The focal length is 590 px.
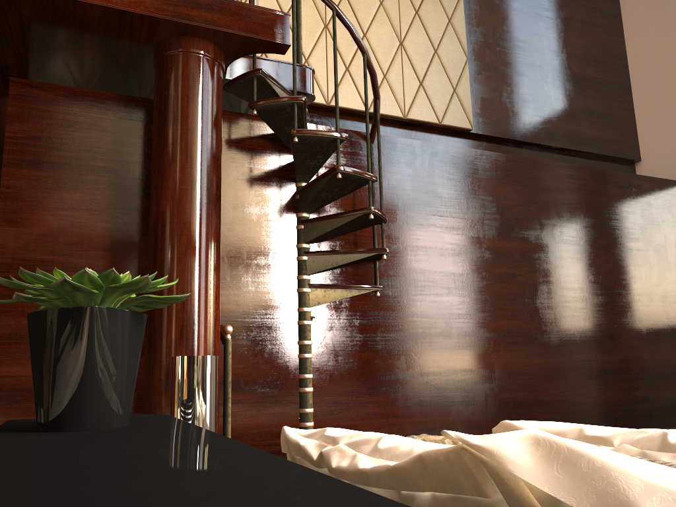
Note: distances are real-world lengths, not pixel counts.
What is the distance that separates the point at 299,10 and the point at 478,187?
58.8 inches

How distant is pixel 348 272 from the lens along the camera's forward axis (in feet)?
10.4

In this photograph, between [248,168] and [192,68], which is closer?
[192,68]

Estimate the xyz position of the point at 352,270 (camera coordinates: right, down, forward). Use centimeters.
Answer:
(8, 9, 317)

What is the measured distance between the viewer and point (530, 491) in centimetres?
37

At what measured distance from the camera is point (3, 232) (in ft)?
8.25

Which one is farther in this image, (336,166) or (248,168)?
(248,168)

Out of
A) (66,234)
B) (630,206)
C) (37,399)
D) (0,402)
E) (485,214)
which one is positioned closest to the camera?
(37,399)

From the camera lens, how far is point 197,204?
249cm

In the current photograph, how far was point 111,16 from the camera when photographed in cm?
245

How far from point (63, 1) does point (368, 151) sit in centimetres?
147

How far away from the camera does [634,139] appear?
207 inches

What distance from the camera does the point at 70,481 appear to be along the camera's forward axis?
363mm

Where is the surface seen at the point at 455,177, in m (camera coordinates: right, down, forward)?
(0.72, -0.47, 3.58)

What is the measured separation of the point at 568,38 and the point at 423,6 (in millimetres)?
1525

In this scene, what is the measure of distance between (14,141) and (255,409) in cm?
164

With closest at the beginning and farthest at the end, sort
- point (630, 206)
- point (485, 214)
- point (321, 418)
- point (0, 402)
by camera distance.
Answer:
point (0, 402)
point (321, 418)
point (485, 214)
point (630, 206)

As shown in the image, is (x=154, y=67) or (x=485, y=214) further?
(x=485, y=214)

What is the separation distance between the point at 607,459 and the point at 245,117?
9.62ft

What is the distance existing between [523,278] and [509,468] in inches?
135

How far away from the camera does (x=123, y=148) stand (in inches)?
110

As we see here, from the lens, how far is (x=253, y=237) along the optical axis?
297 cm

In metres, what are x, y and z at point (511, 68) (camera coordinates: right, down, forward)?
(1.42, -1.51, 4.79)
